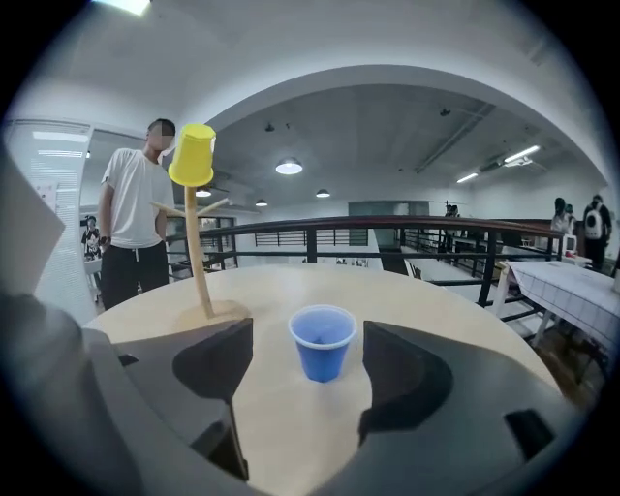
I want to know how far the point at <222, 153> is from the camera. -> 3.219 metres.
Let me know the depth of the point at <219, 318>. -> 0.254 metres.
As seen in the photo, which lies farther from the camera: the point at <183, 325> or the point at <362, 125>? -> The point at <362, 125>.
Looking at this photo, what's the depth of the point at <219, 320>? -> 0.248 metres.
